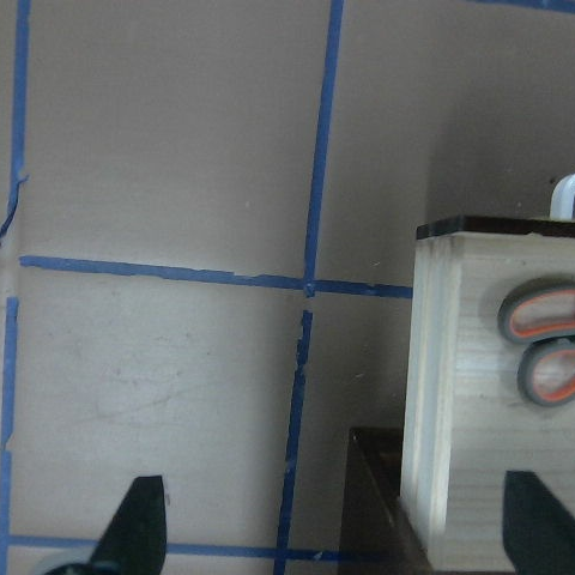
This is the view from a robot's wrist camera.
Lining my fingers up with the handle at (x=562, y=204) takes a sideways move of 0.187 m to the right.
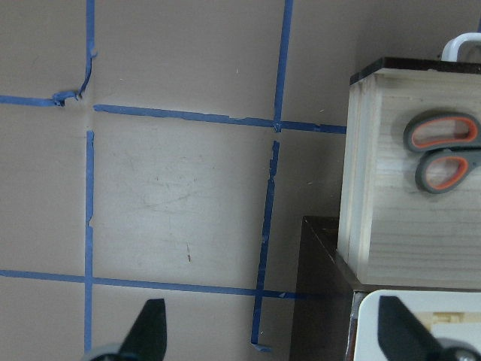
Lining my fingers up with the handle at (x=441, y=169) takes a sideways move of 0.186 m to the right.
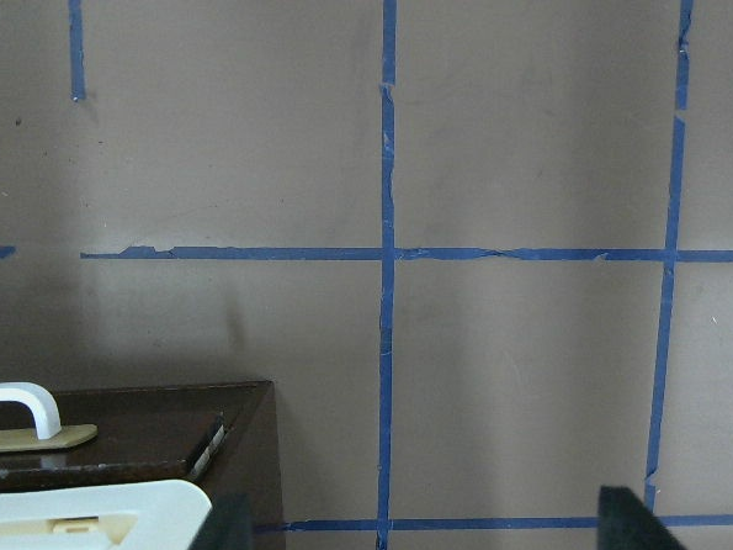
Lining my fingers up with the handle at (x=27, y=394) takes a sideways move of 0.232 m to the left.
